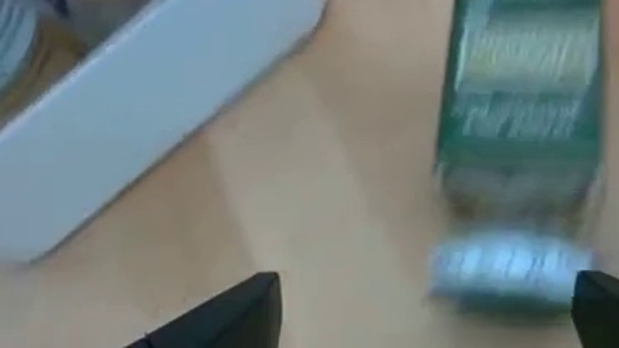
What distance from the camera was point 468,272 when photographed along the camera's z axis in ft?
0.426

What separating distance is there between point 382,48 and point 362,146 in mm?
44

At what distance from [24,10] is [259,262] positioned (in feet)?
0.368

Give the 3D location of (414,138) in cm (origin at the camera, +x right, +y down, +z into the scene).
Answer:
(3.8, -1.3, 19.1)

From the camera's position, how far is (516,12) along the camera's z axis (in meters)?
0.146

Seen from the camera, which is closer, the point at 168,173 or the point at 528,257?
the point at 528,257

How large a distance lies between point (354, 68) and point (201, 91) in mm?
59

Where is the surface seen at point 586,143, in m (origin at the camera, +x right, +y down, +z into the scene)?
(0.068, -0.008, 0.125)

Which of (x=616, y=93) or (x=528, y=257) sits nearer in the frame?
(x=528, y=257)

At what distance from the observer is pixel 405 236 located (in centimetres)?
17.7

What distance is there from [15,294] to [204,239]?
88 millimetres

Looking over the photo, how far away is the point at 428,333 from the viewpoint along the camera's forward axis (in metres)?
0.160

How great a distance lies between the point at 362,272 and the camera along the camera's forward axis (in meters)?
0.177

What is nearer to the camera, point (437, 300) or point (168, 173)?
point (437, 300)

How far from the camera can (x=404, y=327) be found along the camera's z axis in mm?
164

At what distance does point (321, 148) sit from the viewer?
205 mm

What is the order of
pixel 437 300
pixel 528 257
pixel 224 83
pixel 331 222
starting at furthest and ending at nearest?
pixel 224 83
pixel 331 222
pixel 437 300
pixel 528 257

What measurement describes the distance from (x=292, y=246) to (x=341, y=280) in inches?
0.91

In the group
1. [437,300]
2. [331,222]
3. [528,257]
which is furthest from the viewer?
[331,222]

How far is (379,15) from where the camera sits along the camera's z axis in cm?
22.2

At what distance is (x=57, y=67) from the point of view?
0.200m

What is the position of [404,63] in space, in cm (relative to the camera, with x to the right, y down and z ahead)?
(3.7, -4.3, 20.7)

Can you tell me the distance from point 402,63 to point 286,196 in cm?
6.8
